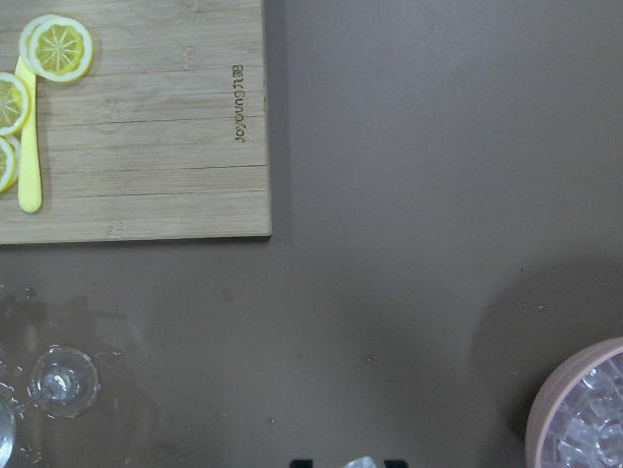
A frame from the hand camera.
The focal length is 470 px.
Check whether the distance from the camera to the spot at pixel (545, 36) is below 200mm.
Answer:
Nope.
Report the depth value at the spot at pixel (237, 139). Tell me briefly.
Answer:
Depth: 425mm.
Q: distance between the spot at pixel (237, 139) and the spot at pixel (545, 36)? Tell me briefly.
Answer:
Estimated: 292mm.
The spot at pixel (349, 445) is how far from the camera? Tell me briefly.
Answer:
Approximately 441mm.
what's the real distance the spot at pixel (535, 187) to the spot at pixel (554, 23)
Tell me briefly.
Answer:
roughly 148mm
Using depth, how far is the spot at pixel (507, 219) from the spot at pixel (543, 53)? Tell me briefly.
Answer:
I get 152mm.
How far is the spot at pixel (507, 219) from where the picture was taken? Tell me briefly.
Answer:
I'd estimate 427mm.
